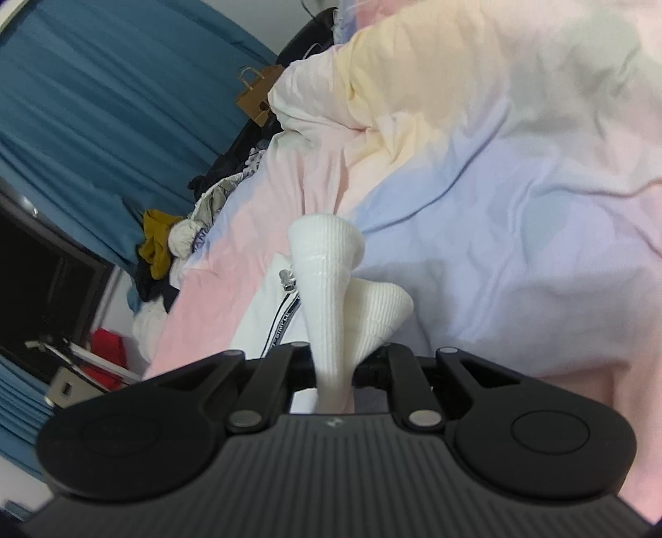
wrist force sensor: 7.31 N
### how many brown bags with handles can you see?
Just one

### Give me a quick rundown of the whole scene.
The view is tilted and looks across a bed or similar surface covered in soft, pale-colored fabric, with a white ribbed piece of fabric with a zipper at the black gripper. Along the far left side there's a pile of clothes and a brown bag with handles. Blue curtains hang beside a dark window in the background.

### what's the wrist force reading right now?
7.31 N

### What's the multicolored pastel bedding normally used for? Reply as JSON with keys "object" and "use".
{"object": "pastel bedding", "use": "covering a bed and keeping a sleeper warm"}

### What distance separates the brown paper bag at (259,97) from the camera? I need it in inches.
51.4 inches.

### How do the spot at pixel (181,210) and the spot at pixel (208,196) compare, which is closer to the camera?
The spot at pixel (208,196).

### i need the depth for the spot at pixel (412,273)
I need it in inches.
8.4 inches.

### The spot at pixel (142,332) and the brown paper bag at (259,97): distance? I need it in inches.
46.8 inches.

